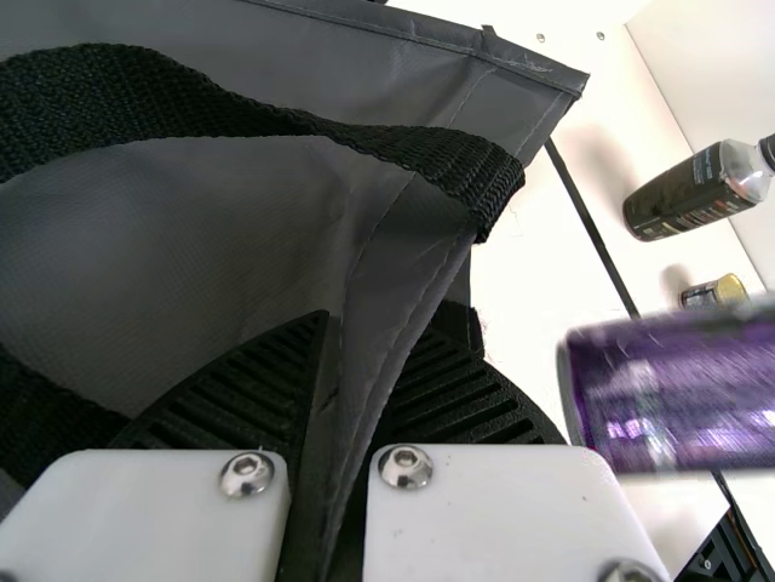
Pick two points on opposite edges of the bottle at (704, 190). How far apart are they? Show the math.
Real span: about 7.0 cm
Endpoints: (692, 157), (715, 219)
Span in pixels = sqrt((715 - 692)^2 + (219 - 157)^2) = 66 px
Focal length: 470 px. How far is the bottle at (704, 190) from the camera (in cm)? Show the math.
Distance from the camera = focal length * real span / span in pixels = 470 * 7.0 / 66 = 49.8 cm
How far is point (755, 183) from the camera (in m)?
0.45
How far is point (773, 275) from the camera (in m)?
0.65
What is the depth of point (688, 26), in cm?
65.2
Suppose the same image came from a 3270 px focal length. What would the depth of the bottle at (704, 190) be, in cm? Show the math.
Distance from the camera = focal length * real span / span in pixels = 3270 * 7.0 / 66 = 346.8 cm
